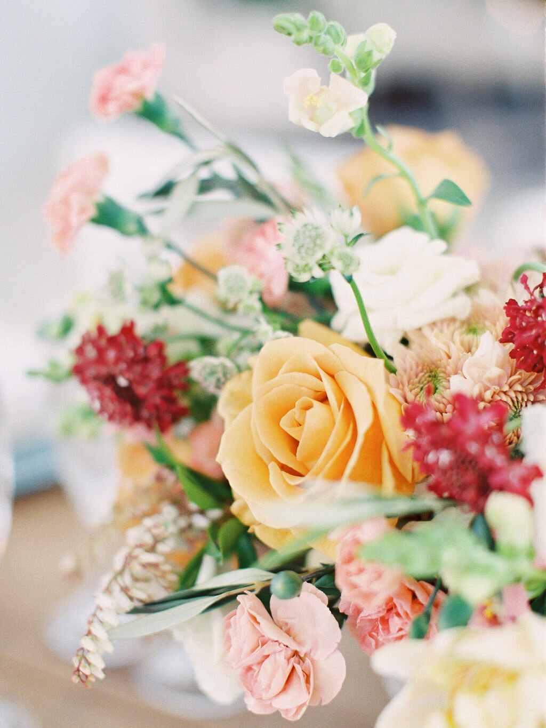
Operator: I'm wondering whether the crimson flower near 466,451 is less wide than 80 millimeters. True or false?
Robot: true
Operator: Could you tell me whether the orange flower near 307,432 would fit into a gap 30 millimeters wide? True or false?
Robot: false
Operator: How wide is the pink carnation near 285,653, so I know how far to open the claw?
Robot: 46 millimeters
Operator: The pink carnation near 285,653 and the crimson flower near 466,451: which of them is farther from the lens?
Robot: the pink carnation
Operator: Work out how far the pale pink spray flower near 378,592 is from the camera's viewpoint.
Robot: 288 millimeters
